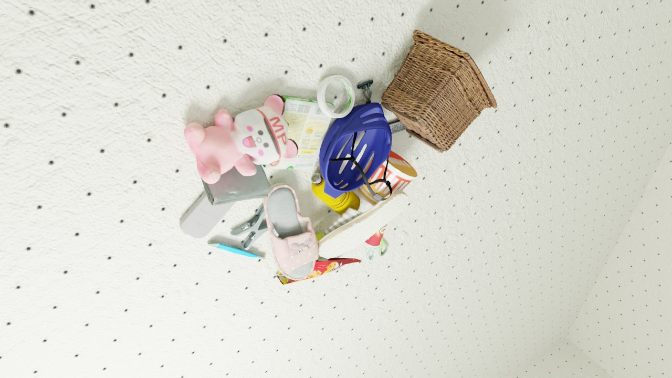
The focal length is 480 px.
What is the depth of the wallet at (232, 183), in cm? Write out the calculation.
Opposite edges: (204, 189), (268, 179)
Actual size across the view: about 13.5 cm
Size in the image = sqrt((268 - 204)^2 + (189 - 179)^2) = 65 px
Distance = focal length * actual size / size in the image = 480 * 13.5 / 65 = 99.7 cm
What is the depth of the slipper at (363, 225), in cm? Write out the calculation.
Opposite edges: (318, 253), (408, 201)
Actual size across the view: about 26.6 cm
Size in the image = sqrt((408 - 318)^2 + (253 - 201)^2) = 104 px
Distance = focal length * actual size / size in the image = 480 * 26.6 / 104 = 122.8 cm
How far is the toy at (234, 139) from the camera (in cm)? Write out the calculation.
Opposite edges: (192, 152), (288, 124)
Actual size across the view: about 20.1 cm
Size in the image = sqrt((288 - 192)^2 + (152 - 124)^2) = 100 px
Distance = focal length * actual size / size in the image = 480 * 20.1 / 100 = 96.5 cm
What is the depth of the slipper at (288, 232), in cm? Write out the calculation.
Opposite edges: (278, 184), (302, 279)
Actual size across the view: about 23.7 cm
Size in the image = sqrt((302 - 278)^2 + (279 - 184)^2) = 98 px
Distance = focal length * actual size / size in the image = 480 * 23.7 / 98 = 116.1 cm
